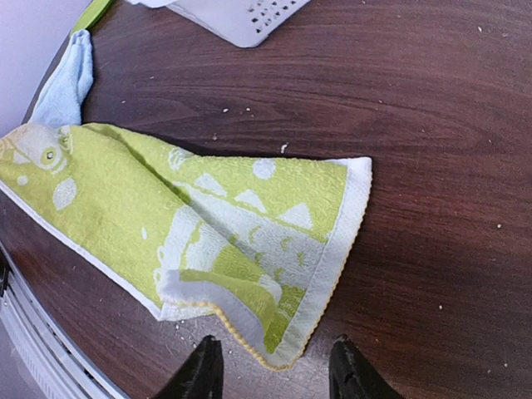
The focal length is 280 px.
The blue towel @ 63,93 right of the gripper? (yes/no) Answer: no
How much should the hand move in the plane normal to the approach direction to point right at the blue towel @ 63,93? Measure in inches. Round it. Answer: 12 to the left and 4 up
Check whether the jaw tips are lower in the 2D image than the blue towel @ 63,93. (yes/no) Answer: yes
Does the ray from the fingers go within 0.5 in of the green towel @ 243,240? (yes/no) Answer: no
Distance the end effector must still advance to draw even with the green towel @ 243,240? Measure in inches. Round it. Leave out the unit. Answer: 4
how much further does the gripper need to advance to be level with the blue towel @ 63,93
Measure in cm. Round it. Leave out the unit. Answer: 29
